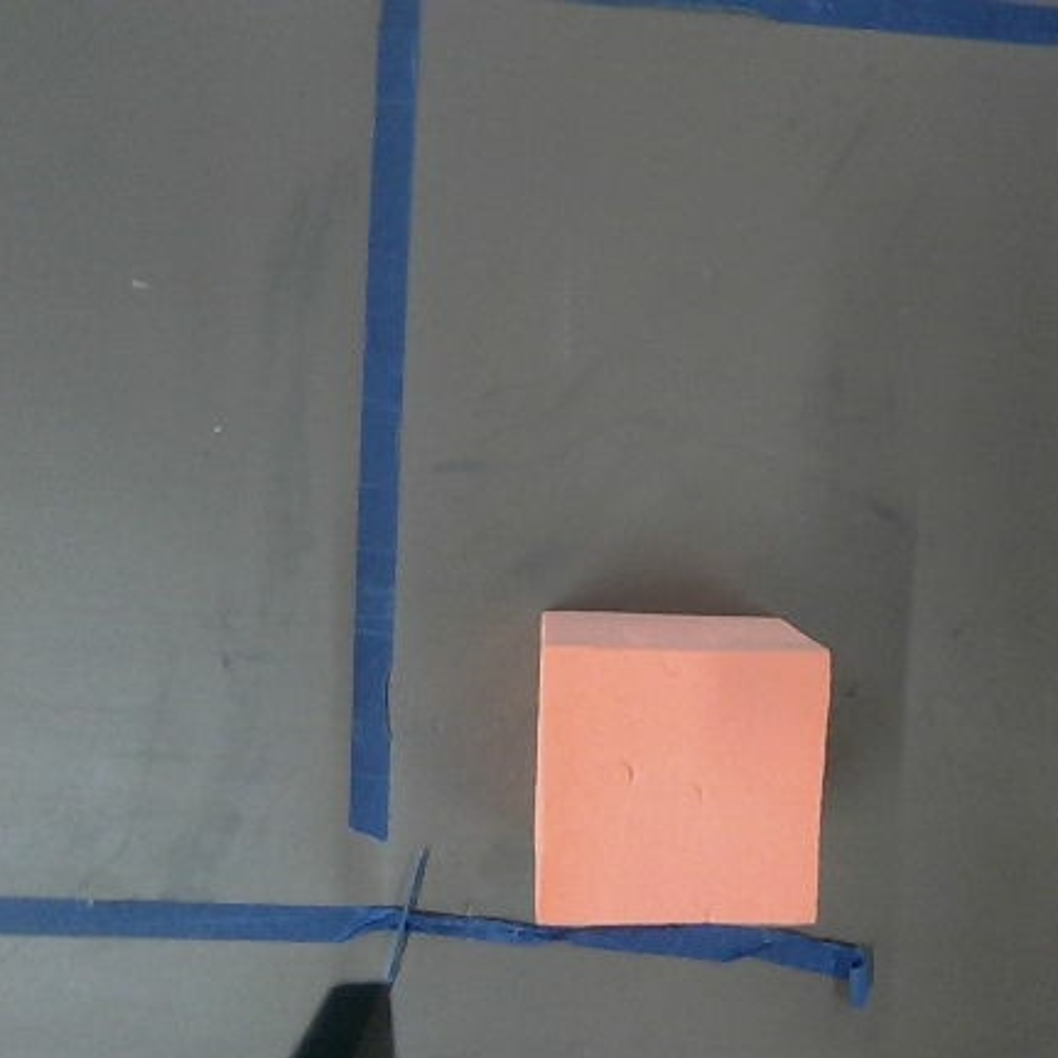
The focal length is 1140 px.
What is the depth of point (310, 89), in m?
0.275
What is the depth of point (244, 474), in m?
0.284
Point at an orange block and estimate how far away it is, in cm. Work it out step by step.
Position in the image: (683, 725)
Opposite edges: (539, 767), (821, 775)
Span in pixels = sqrt((821 - 539)^2 + (775 - 767)^2) = 282 px
Real span ≈ 6.0 cm
Distance from the camera = focal length * real span / span in pixels = 1140 * 6.0 / 282 = 24.3 cm
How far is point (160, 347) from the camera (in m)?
0.279
